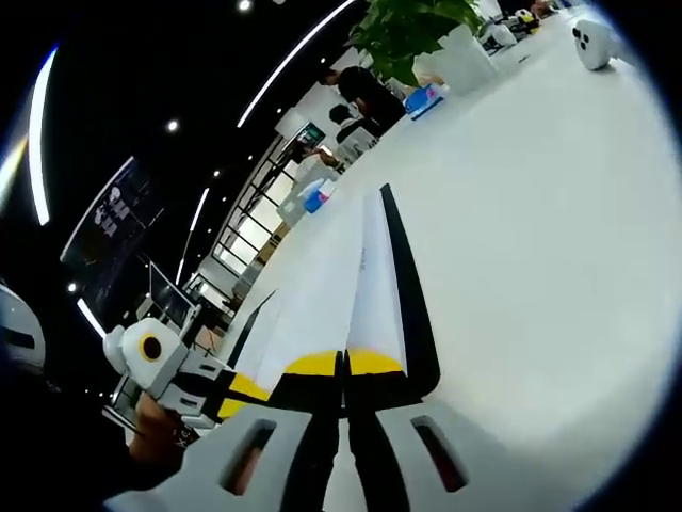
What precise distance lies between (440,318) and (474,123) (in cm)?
26.2

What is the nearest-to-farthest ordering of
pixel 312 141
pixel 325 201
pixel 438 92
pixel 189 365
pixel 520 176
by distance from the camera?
pixel 520 176 < pixel 189 365 < pixel 438 92 < pixel 325 201 < pixel 312 141

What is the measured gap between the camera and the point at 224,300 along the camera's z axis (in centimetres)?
548.9

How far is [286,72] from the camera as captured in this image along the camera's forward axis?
10.534 feet

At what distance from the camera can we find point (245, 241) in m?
5.500

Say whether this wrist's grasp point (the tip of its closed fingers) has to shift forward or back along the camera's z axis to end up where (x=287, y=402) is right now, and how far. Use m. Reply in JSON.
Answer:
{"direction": "back", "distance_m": 0.064}

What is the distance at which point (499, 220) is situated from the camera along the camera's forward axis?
106 millimetres

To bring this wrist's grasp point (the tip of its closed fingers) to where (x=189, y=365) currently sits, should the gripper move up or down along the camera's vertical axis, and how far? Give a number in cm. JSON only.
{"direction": "down", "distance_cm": 6.2}

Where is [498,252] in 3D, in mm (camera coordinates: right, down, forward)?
(80, -1, 95)

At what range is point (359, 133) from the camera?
1.947 meters

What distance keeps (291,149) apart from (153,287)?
2.920 m

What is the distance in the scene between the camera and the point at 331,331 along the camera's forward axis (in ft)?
0.567

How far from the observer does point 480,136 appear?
18.6 cm

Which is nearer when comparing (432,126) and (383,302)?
(383,302)

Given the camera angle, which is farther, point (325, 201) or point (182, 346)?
point (325, 201)

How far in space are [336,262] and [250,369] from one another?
194 millimetres

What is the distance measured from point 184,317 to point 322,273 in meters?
0.769

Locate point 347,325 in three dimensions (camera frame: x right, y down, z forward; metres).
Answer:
(0.004, 0.054, 0.161)

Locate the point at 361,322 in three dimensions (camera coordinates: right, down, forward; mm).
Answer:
(14, 49, 152)

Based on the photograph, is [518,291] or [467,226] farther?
[467,226]

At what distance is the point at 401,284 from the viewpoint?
148 mm

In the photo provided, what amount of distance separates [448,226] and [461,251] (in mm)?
32

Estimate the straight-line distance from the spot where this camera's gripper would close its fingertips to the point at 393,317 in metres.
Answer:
0.026

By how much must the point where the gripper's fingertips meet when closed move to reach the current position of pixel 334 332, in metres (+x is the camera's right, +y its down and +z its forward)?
(-0.017, 0.007, 0.041)

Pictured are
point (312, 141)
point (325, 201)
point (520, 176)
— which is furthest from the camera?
point (312, 141)

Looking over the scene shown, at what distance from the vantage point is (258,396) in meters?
0.146

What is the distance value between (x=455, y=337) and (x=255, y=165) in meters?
6.102
